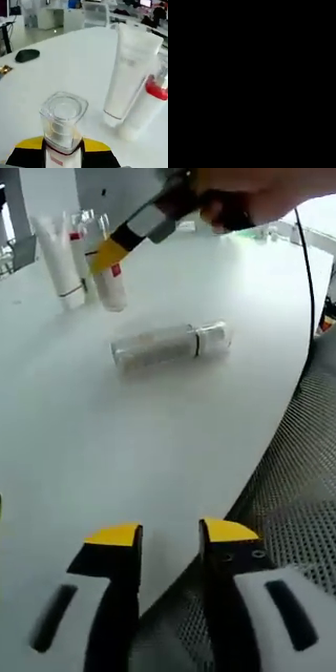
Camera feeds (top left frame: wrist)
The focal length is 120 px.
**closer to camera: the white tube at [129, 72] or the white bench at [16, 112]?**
The white tube

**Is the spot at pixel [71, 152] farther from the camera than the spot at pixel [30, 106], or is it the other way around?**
The spot at pixel [30, 106]

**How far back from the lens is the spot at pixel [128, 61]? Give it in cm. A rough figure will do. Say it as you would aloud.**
Fifteen centimetres

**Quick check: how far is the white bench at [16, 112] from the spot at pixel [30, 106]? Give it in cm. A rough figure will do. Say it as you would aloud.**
Four centimetres

